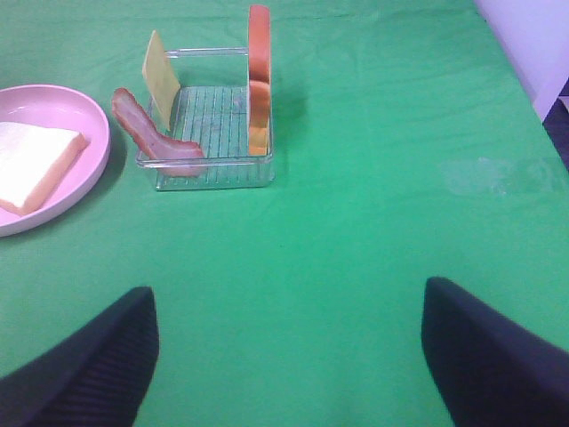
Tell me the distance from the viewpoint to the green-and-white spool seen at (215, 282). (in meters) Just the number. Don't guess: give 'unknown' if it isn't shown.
unknown
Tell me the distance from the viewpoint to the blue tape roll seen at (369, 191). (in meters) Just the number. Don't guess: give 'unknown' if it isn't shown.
unknown
